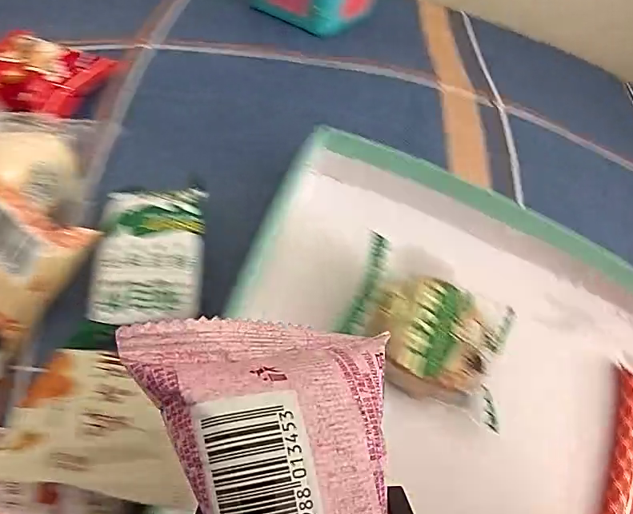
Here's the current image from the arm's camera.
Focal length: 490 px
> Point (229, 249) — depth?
215 millimetres
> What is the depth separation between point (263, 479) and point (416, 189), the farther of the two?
169 millimetres
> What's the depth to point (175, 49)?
289 millimetres
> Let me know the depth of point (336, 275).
216 millimetres
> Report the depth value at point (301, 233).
224 millimetres
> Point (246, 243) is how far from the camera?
219 millimetres
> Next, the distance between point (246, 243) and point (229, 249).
9 millimetres
